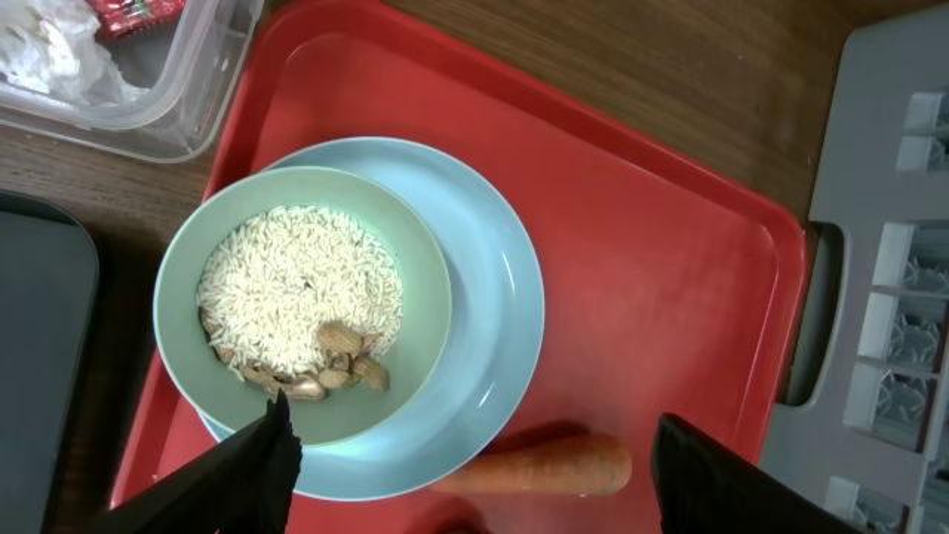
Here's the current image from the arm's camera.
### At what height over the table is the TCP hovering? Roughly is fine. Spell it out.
Seven inches

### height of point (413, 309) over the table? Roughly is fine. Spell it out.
One inch

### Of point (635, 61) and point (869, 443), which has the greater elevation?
Point (869, 443)

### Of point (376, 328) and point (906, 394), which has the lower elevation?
Point (376, 328)

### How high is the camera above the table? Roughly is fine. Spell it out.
Ten inches

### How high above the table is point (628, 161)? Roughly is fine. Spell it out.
Zero inches

